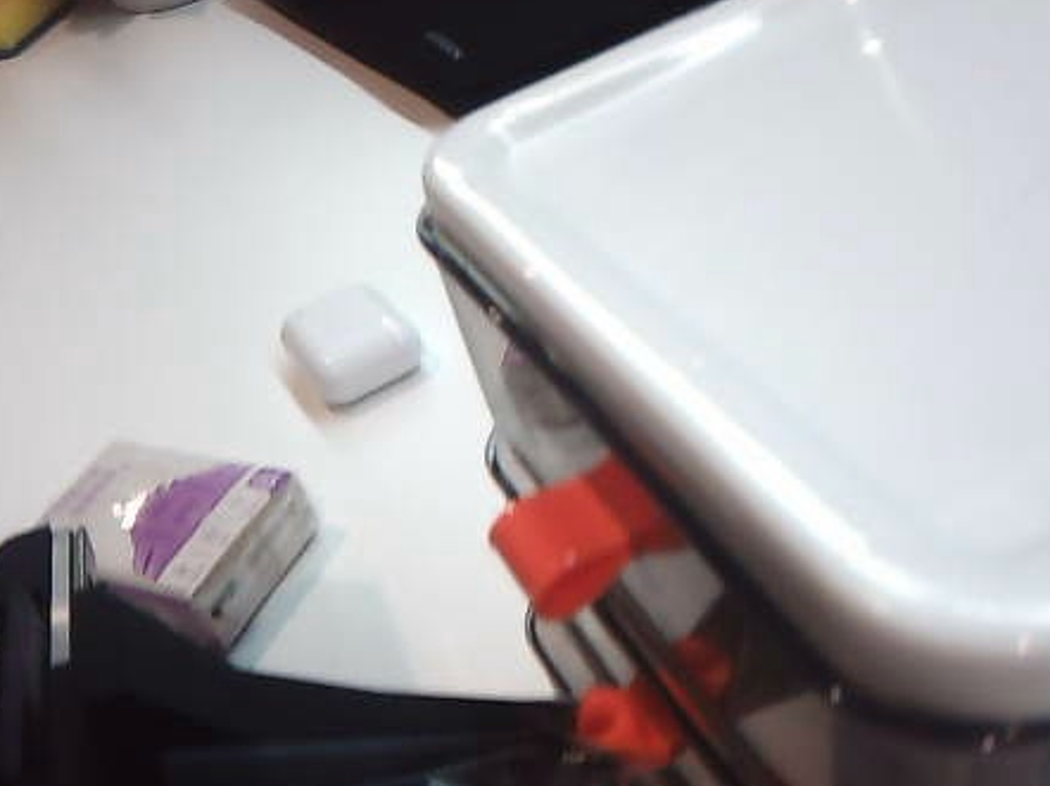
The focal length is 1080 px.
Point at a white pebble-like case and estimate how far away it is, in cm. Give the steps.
Pixel: (348, 345)
Endpoints: (303, 367), (403, 317)
Size in the image = √((403 − 303)² + (367 − 317)²) = 112 px
Physical size ≈ 4.0 cm
Distance = focal length × physical size / size in the image = 1080 × 4.0 / 112 = 38.6 cm
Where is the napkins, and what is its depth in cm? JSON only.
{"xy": [186, 528], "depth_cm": 31.8}
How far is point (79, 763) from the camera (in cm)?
15.0
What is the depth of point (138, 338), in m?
0.461
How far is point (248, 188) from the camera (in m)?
0.547
